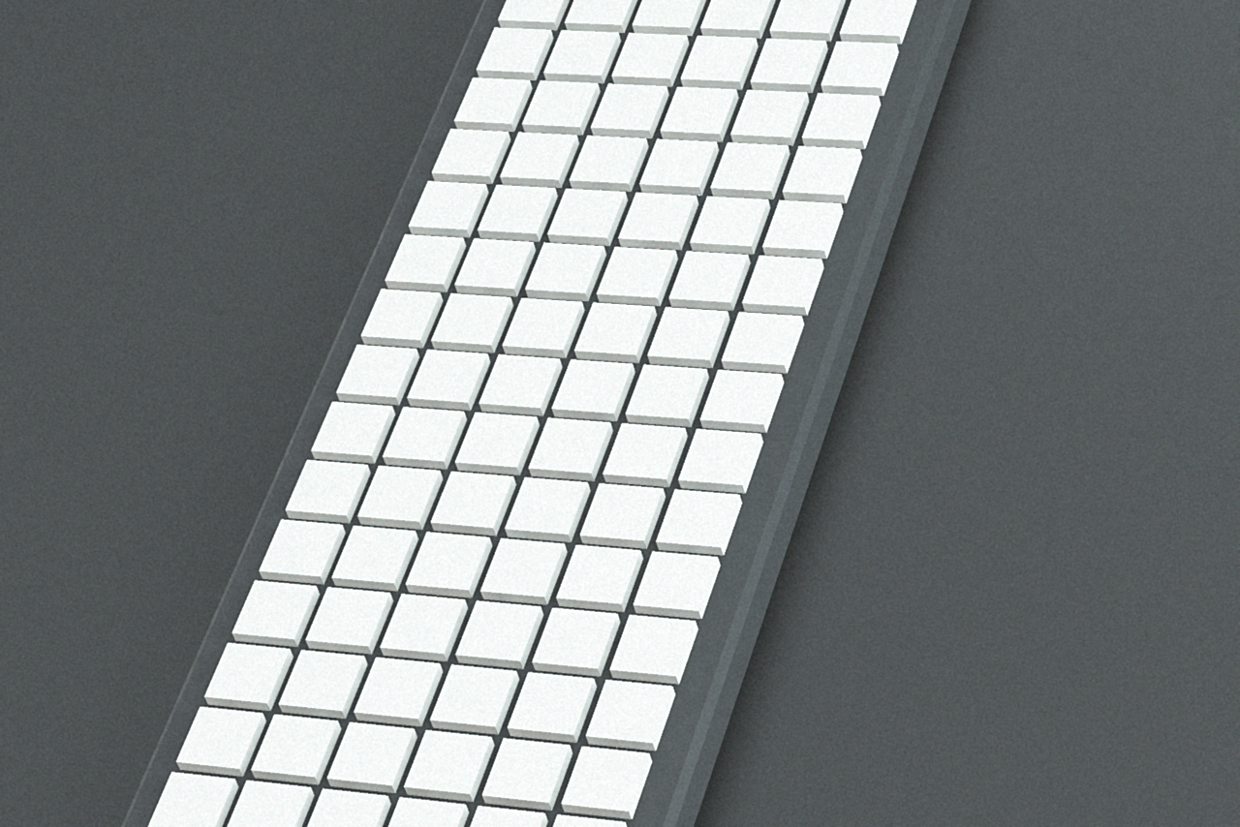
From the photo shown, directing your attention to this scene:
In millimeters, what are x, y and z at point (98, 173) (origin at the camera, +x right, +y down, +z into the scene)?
(-141, -65, 1131)

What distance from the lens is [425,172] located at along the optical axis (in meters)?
1.082

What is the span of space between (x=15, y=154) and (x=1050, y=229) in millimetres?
293

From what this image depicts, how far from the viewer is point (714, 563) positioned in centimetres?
96.6

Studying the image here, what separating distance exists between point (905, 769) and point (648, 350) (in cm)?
14.0

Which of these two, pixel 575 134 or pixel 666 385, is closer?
pixel 666 385

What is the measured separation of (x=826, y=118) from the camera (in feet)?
3.470

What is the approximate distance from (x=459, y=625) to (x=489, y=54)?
0.193m

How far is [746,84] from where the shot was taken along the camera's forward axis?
1.077 m

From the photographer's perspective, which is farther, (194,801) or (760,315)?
(760,315)

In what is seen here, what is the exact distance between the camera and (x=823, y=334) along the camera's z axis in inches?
39.83

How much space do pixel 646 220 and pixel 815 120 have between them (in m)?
0.051

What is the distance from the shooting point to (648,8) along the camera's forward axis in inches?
43.34

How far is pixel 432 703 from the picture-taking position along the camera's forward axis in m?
0.961

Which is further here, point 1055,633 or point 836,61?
point 836,61

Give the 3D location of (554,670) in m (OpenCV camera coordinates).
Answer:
(-0.015, 0.059, 0.958)

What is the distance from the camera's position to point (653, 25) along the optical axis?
3.596 feet

